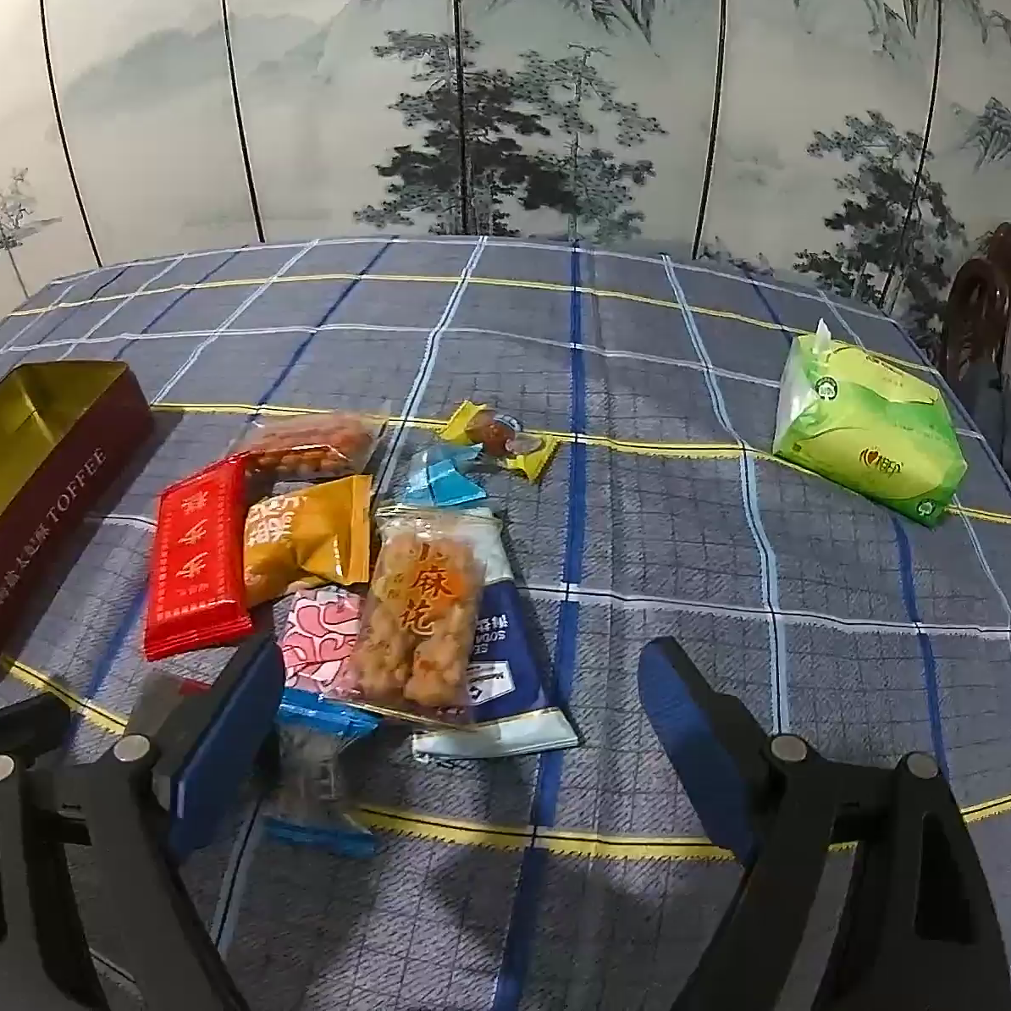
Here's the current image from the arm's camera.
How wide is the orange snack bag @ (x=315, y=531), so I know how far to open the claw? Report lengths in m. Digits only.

0.042

